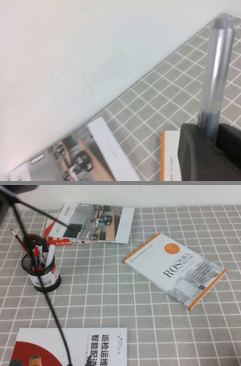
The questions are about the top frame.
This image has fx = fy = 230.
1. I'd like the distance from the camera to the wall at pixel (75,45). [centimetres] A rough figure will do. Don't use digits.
forty-nine centimetres
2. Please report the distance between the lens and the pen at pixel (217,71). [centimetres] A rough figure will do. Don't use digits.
ten centimetres
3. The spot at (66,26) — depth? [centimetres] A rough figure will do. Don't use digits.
forty-five centimetres
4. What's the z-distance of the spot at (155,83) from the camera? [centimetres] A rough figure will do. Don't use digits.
sixty-seven centimetres
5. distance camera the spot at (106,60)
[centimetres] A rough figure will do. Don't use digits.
fifty-seven centimetres
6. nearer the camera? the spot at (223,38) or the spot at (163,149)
the spot at (223,38)
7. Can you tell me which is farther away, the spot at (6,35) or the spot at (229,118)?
the spot at (229,118)
